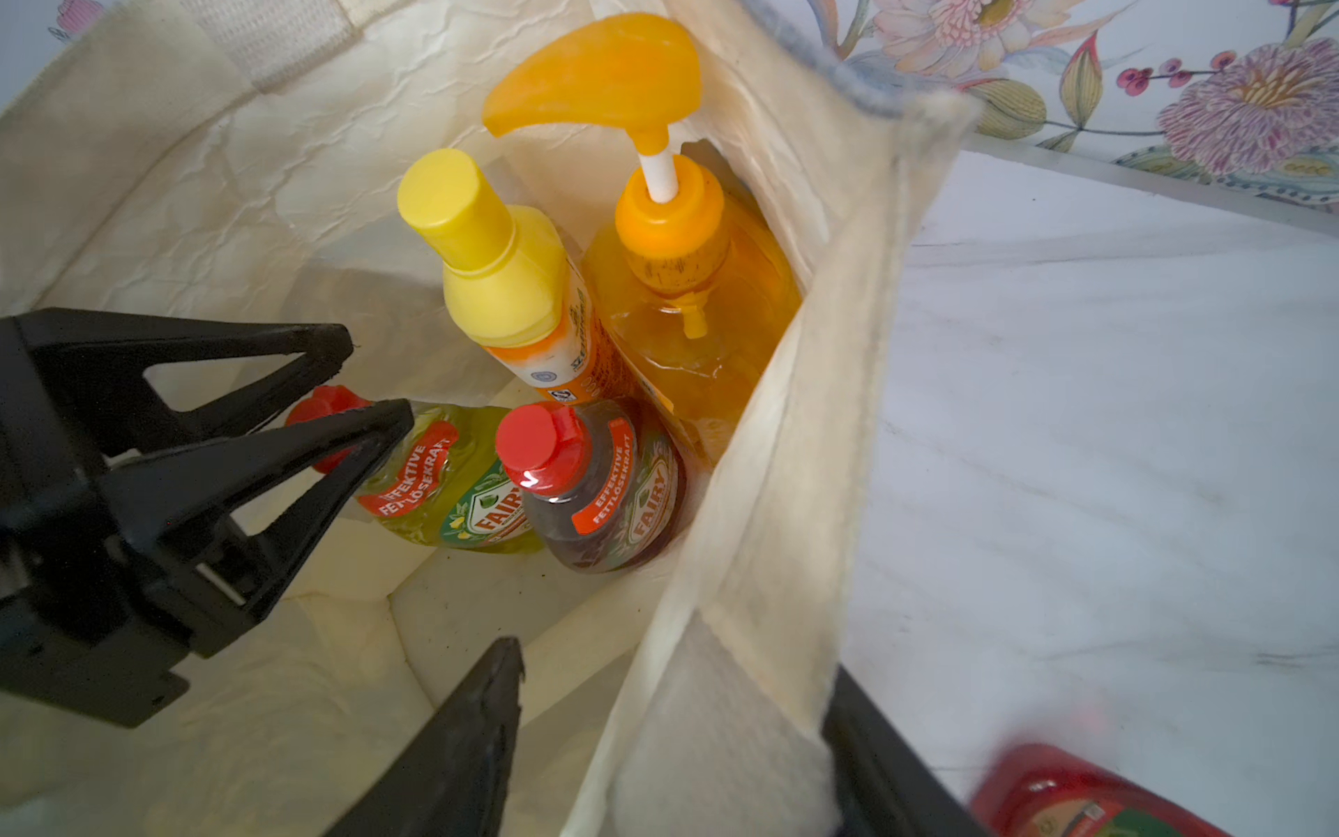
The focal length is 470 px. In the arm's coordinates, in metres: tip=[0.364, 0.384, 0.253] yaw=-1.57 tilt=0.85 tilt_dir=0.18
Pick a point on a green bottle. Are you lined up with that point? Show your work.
Green bottle: pixel (450, 500)
Going straight down, the gripper lands at: (723, 617)
Offset right in the picture ≈ -0.115 m
Offset up in the picture ≈ 0.049 m
Picture right, in the arm's axes = (cos(yaw), sin(yaw)) = (cos(-1.57), sin(-1.57)) = (0.001, -1.000)
Picture up, in the arm's axes = (-sin(yaw), cos(yaw)) = (1.000, 0.001)
Move = offset right × picture right + offset up × picture up = -0.115 × (0.001, -1.000) + 0.049 × (1.000, 0.001) = (0.049, 0.115) m
New position = tip + move = (0.364, 0.384) + (0.049, 0.115) = (0.413, 0.499) m
Length of the move = √(0.049² + 0.115²) = 0.125 m
Lined up (within 0.02 m)? 0.125 ≥ 0.02, so no
